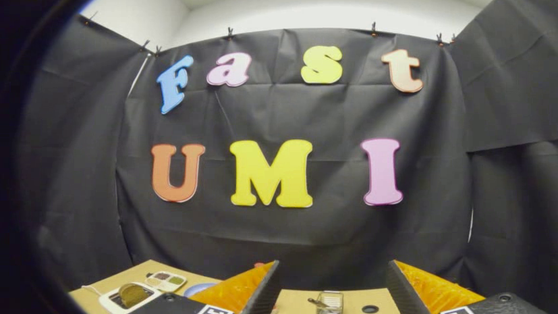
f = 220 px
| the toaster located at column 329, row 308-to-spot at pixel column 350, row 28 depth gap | 44.1 cm |
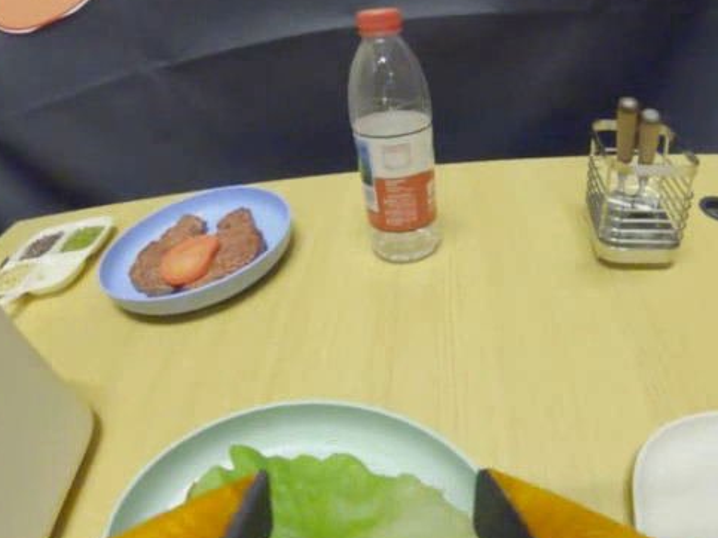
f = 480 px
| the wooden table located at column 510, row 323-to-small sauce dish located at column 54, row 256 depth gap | 17.8 cm |
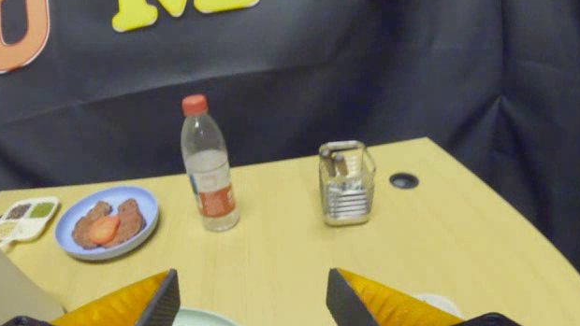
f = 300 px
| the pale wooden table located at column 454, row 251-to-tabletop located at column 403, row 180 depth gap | 17.7 cm |
